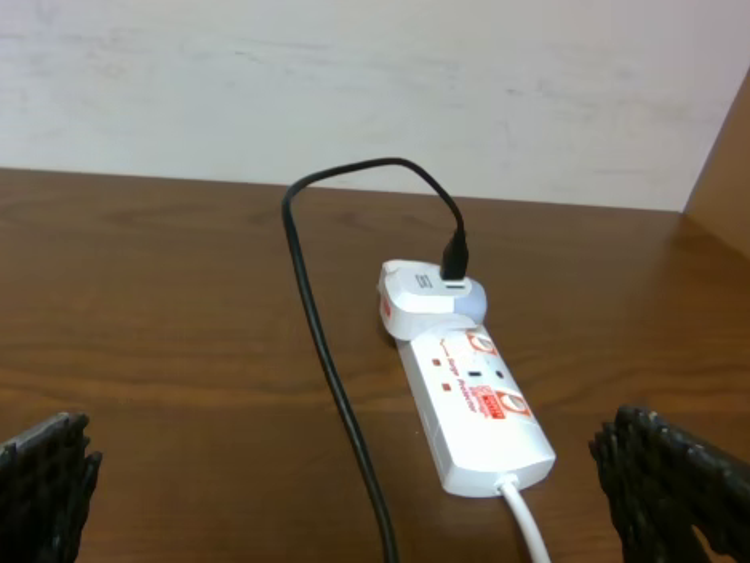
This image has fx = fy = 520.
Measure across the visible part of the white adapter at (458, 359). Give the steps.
Real size ≈ 15.2 cm
Edge pixels: (424, 264), (504, 485)
Size in pixels = sqrt((504 - 424)^2 + (485 - 264)^2) = 235 px
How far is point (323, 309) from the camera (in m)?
0.42
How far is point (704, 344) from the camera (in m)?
0.43
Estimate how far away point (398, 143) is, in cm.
61.0
